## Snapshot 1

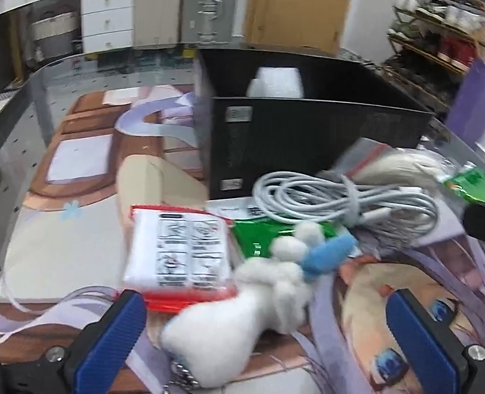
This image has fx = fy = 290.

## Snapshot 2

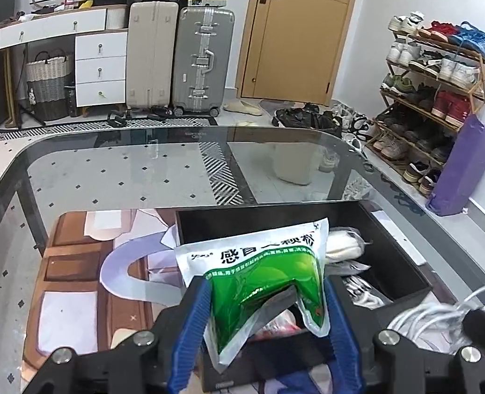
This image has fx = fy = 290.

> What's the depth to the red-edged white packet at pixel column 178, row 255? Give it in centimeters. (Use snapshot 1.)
13.4
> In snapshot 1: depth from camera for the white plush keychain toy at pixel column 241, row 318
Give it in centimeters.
11.1
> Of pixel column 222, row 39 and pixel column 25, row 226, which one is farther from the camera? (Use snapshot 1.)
pixel column 222, row 39
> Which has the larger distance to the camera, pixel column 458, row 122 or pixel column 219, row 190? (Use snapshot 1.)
pixel column 458, row 122
